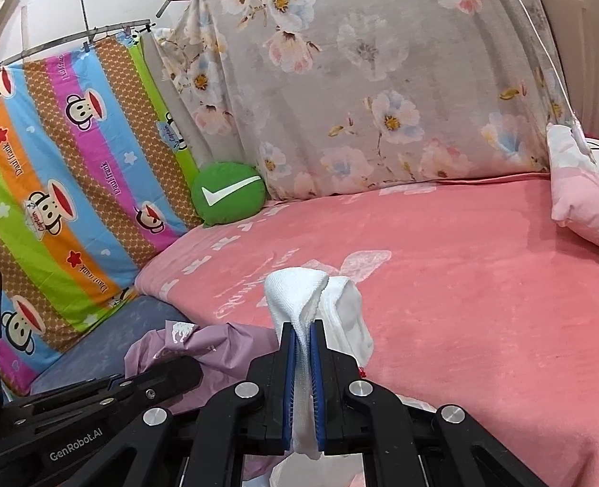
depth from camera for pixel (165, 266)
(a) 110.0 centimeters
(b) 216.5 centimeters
a
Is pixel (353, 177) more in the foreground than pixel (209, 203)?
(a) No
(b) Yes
b
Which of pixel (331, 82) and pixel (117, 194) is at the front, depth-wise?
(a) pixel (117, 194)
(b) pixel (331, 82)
b
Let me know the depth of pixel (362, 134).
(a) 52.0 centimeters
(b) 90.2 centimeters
b
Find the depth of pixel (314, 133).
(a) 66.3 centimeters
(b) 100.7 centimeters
b
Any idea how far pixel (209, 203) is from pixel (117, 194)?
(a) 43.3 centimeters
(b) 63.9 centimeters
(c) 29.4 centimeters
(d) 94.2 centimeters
a
